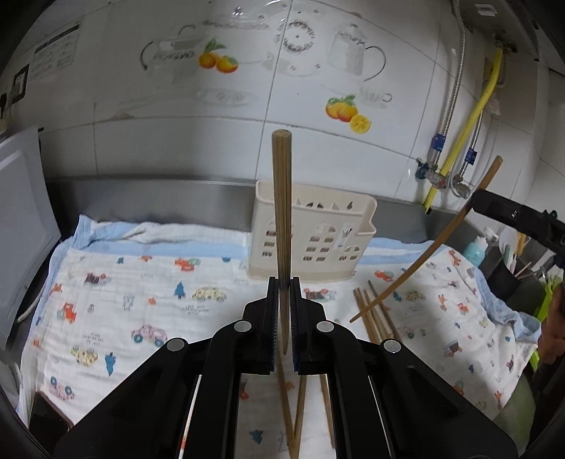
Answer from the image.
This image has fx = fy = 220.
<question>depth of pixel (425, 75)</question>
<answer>31 centimeters</answer>
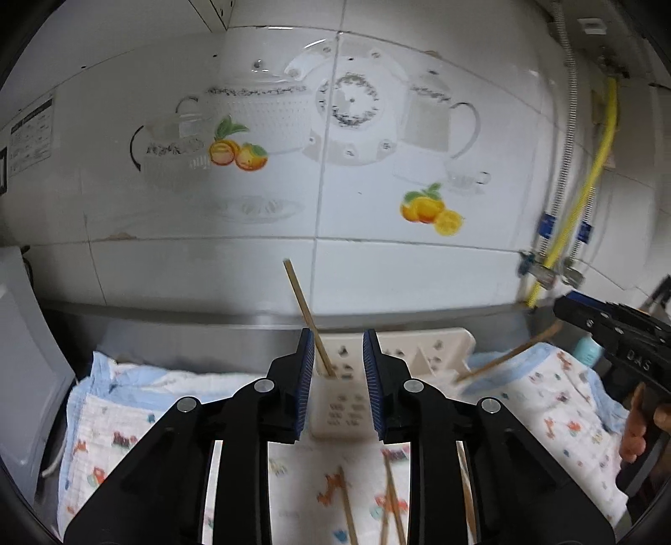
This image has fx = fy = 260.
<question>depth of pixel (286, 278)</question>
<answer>32 centimeters</answer>
